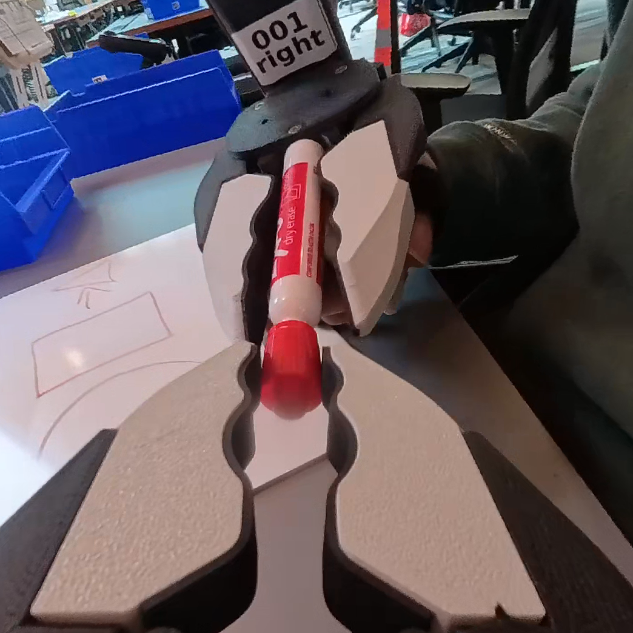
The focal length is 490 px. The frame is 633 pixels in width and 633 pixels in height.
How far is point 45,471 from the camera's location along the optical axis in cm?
24.8

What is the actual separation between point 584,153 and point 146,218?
40.7cm

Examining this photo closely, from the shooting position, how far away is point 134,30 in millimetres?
2676

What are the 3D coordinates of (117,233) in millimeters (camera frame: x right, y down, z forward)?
(-205, -80, 505)

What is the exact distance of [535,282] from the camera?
289 mm

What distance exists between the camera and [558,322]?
9.72 inches

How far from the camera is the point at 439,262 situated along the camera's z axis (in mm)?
319

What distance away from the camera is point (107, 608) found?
0.057 m

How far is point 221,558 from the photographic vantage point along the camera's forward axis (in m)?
0.065

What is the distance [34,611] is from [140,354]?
27.7 cm

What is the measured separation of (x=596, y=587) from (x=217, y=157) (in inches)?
8.86

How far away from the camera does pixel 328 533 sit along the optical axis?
71mm

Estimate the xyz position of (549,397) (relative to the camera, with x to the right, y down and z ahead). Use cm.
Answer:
(11.2, 4.2, 23.8)

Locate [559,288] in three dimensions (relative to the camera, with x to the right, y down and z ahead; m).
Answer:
(0.122, -0.011, 0.258)

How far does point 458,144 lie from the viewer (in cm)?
29.9
